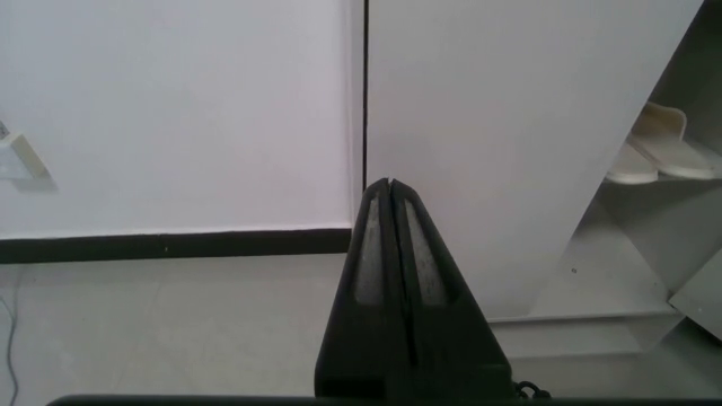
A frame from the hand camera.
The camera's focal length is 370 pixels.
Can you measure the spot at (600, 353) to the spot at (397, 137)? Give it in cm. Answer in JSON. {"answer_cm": 69.8}
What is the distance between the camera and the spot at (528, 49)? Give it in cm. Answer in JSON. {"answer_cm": 31.9}
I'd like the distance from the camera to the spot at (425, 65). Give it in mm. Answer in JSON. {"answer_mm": 319}
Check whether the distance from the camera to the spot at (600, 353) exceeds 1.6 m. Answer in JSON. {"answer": false}
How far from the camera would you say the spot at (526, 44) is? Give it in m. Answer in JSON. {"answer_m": 0.316}
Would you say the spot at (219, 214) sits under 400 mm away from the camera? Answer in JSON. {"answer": false}
